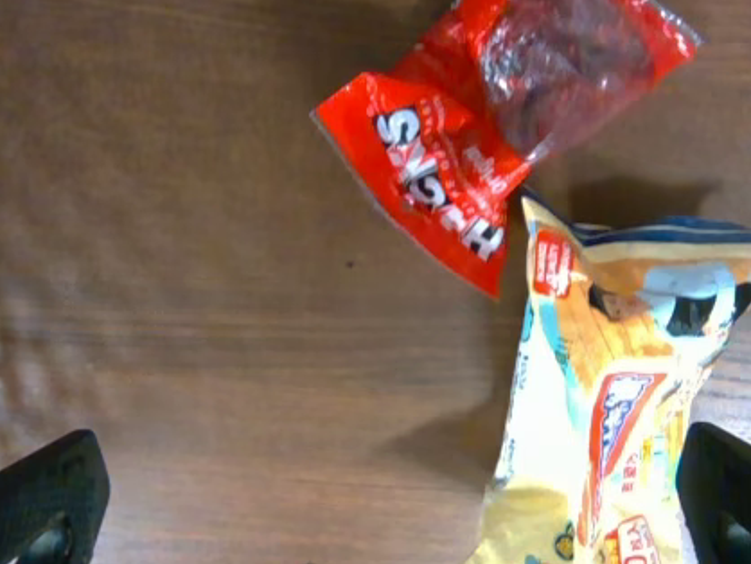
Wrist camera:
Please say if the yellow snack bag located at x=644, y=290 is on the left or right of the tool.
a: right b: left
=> a
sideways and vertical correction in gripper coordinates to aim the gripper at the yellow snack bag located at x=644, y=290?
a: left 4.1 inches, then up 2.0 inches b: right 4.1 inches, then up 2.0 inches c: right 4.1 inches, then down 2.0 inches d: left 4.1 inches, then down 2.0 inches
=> c
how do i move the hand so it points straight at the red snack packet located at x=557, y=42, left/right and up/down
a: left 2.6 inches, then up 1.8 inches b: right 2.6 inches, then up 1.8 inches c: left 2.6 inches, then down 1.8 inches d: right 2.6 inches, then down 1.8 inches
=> b
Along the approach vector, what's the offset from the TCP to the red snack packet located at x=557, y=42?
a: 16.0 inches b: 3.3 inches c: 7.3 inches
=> c
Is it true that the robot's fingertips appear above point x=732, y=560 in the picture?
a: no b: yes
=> b
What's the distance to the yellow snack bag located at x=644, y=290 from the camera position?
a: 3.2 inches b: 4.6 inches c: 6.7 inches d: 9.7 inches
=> d
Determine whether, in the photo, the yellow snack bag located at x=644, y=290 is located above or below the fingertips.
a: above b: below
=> a
